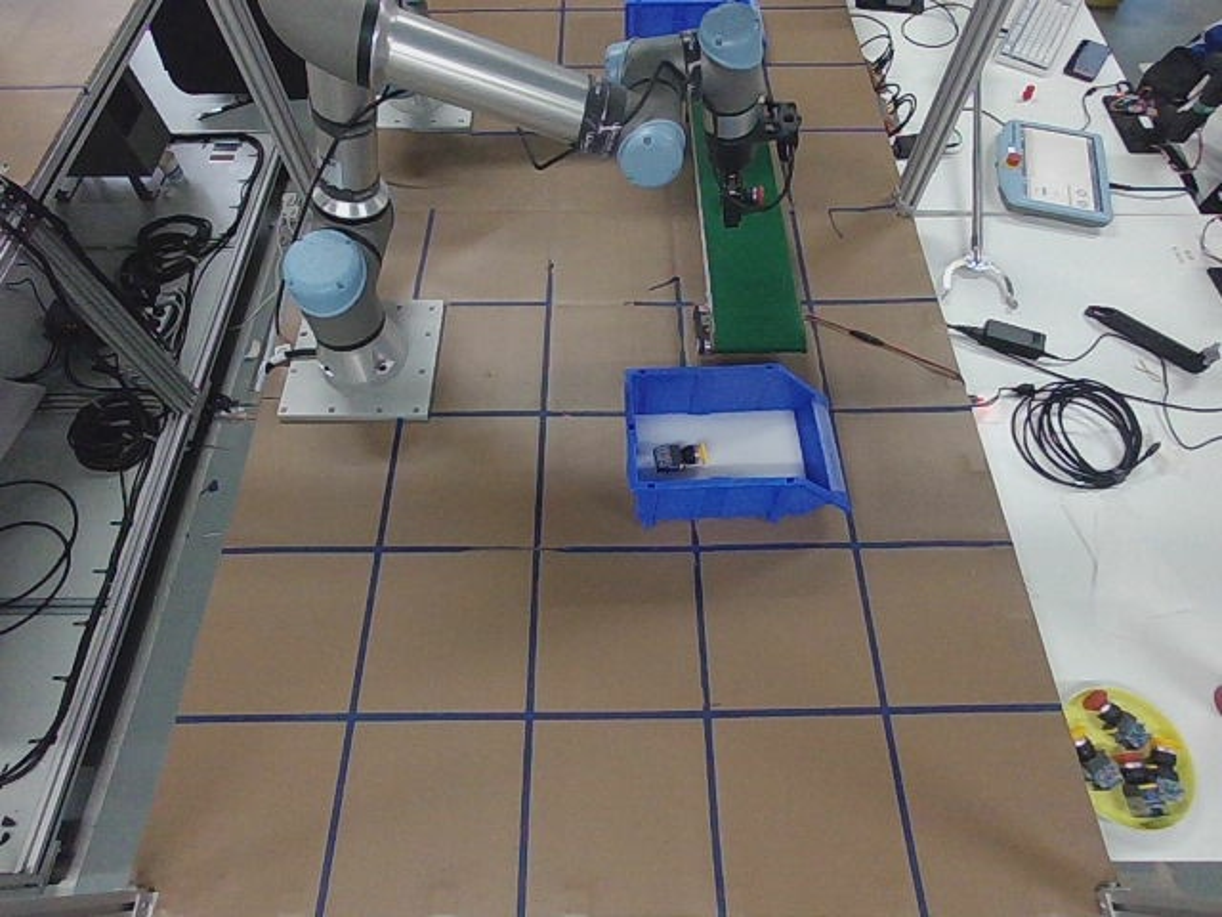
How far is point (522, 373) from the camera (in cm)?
122.2
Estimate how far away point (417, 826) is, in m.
0.882
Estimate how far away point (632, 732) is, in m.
0.934
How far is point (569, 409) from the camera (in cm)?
118.5
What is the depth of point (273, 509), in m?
1.095
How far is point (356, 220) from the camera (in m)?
1.085
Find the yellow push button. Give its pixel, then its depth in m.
(667, 457), 1.073 m
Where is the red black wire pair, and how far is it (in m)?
(850, 331), 1.258 m
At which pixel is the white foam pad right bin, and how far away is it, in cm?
(741, 446), 109.8 cm
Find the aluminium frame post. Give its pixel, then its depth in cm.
(980, 37), 109.7 cm
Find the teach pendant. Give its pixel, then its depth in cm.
(1054, 172), 153.4 cm
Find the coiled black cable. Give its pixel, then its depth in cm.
(1083, 432), 123.9 cm
